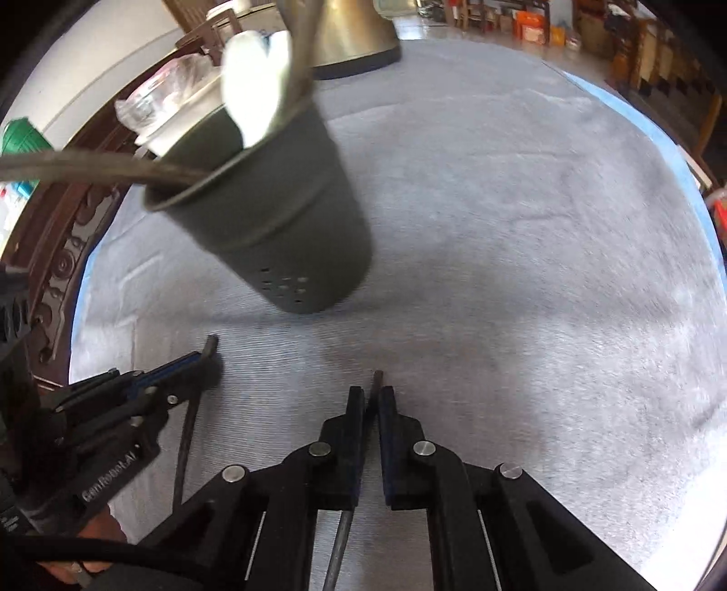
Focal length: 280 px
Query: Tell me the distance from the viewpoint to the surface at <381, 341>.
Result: Approximately 13.1 centimeters
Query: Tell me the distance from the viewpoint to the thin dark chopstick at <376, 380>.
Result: Approximately 12.5 centimeters
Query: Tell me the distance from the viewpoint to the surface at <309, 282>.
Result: Approximately 12.4 centimeters
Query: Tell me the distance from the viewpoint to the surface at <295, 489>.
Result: Approximately 6.0 centimeters
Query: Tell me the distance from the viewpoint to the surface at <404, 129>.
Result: Approximately 19.1 centimeters
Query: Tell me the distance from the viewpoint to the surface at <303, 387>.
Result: Approximately 13.2 centimeters
